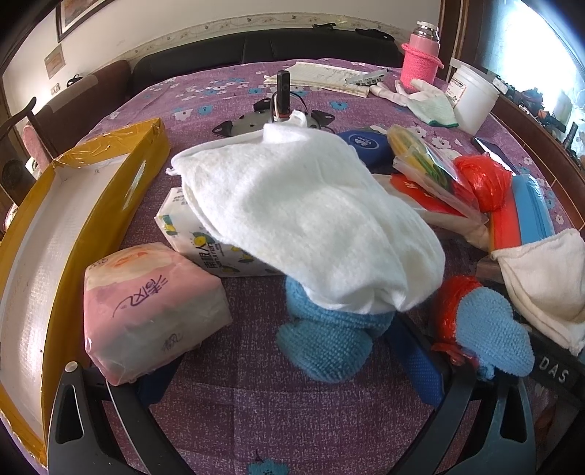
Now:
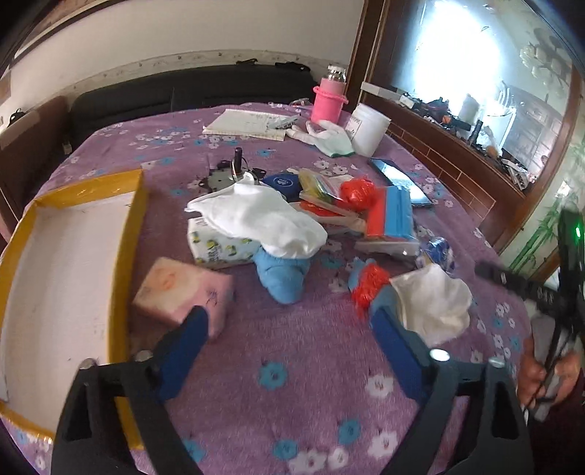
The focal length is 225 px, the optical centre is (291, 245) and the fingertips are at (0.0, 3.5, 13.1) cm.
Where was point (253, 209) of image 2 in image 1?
[278, 174]
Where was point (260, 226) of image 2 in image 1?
[288, 225]
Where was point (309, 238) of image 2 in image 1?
[411, 271]
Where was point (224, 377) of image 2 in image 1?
[193, 457]
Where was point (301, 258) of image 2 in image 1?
[381, 313]
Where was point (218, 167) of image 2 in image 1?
[255, 108]
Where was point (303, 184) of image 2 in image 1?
[396, 148]
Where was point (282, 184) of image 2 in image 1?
[361, 144]
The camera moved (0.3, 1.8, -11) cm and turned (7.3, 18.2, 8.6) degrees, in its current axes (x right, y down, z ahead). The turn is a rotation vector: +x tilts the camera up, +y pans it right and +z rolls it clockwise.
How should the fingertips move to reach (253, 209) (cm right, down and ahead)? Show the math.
In image 1: (278, 174)
Lens distortion: small
With the camera's turn undone = (278, 174) rotated by (-7.3, -18.2, -8.6) degrees = (195, 209)
Parallax in x = 195 − 253 = -58 px
Pixels from centre = 195 − 291 = -96 px
Depth = (focal length × move right − pixels from centre × move ahead) / parallax = (225 × 0.3 − (-96) × (-11)) / (-58) = (67.5 − 1056) / (-58) = -988.5 / (-58) = 17.0 cm
Right of the camera = (x − centre x) × depth / focal length = (253 − 291) × 17.0 / 225 = -2.9 cm
Down from the camera = (y − centre y) × depth / focal length = (209 − 245) × 17.0 / 225 = -2.7 cm
Offset = (right, down, depth) − fingertips = (-2.9, -2.7, 17.0) − (0.0, 3.5, 13.1) = (-2.9, -6.2, 3.9) cm
Between the fingers? no
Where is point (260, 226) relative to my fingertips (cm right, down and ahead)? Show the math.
In image 1: (288, 225)
Lens distortion: small
With the camera's turn undone = (288, 225) rotated by (-7.3, -18.2, -8.6) degrees = (213, 260)
Parallax in x = 213 − 260 = -47 px
Pixels from centre = 213 − 291 = -78 px
Depth = (focal length × move right − pixels from centre × move ahead) / parallax = (225 × 0.3 − (-78) × (-11)) / (-47) = (67.5 − 858) / (-47) = -790.5 / (-47) = 16.8 cm
Right of the camera = (x − centre x) × depth / focal length = (260 − 291) × 16.8 / 225 = -2.3 cm
Down from the camera = (y − centre y) × depth / focal length = (226 − 245) × 16.8 / 225 = -1.4 cm
Offset = (right, down, depth) − fingertips = (-2.3, -1.4, 16.8) − (0.0, 3.5, 13.1) = (-2.3, -4.9, 3.7) cm
Between the fingers? no
